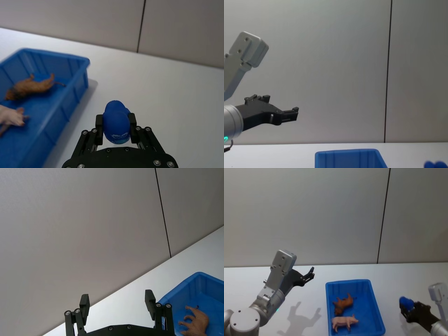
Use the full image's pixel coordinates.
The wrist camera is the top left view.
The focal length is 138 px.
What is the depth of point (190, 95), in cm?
31.6
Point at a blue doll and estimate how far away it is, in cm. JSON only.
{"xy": [116, 123], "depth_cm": 15.3}
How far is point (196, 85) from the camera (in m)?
0.336
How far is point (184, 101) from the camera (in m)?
0.302
